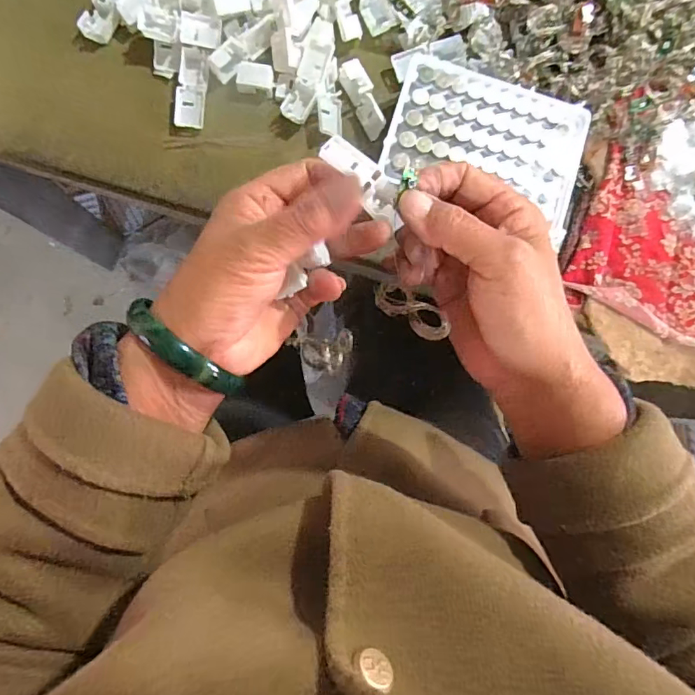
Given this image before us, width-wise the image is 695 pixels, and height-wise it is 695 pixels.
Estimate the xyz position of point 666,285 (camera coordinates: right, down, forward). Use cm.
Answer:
(22.7, -4.4, 34.3)

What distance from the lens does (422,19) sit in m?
0.349

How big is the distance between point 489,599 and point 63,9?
0.459 m

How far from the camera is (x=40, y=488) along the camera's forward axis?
0.227 metres

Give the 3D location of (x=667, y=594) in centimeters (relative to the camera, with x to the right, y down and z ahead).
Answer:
(15.7, 12.1, 23.6)

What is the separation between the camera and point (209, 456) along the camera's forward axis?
25.1 cm

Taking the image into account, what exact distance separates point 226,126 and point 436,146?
15.0 cm

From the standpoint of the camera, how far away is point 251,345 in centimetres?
25.4

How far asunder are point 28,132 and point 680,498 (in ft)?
1.496

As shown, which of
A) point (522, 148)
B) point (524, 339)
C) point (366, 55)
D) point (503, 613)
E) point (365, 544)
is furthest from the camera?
point (366, 55)

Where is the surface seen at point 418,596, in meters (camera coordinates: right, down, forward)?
(0.028, 0.099, 0.191)

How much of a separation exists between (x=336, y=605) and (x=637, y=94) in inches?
14.67

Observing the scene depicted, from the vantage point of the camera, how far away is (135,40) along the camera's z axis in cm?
34.6

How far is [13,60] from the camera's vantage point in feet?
1.131

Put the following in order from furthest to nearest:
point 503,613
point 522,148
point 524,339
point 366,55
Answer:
point 366,55 > point 522,148 > point 524,339 > point 503,613

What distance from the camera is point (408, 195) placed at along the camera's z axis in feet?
0.769

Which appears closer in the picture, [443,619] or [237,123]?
[443,619]

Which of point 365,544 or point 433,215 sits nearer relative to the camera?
point 365,544

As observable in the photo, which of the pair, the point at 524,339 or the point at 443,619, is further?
the point at 524,339

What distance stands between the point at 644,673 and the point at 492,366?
0.447 feet

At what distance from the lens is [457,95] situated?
32.6cm

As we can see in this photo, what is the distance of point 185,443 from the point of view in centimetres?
24.1
